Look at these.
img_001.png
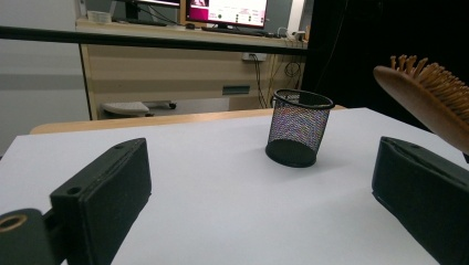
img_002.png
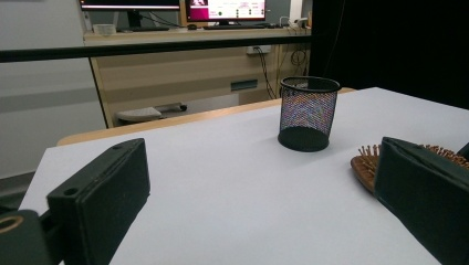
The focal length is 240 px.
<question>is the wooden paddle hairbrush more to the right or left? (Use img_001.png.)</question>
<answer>right</answer>
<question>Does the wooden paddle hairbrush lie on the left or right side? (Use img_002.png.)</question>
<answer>right</answer>
